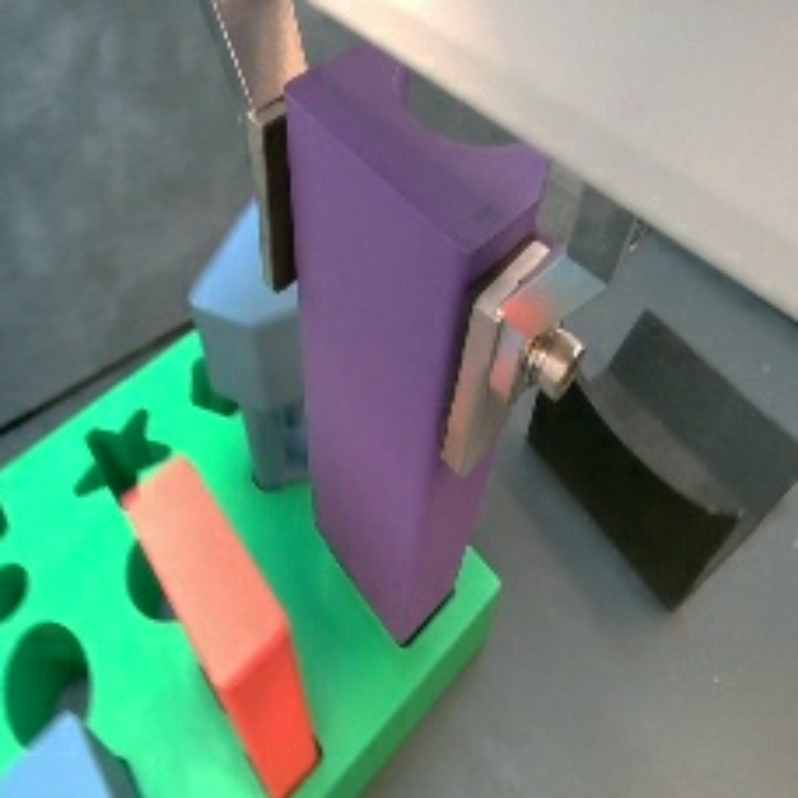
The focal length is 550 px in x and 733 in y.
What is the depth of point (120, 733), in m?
0.246
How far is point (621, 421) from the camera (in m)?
0.371
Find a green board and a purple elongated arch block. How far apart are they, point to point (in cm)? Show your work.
Green board: pixel (36, 579), depth ≈ 28.6 cm
Purple elongated arch block: pixel (393, 218), depth ≈ 12.2 cm
Gap across the image ≈ 19.3 cm
Depth gap = 28.6 - 12.2 = 16.4 cm
Straight-line distance = √(gap across the image² + depth gap²) = √(19.3² + 16.4²) = 25.3 cm
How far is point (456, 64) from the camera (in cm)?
7.6
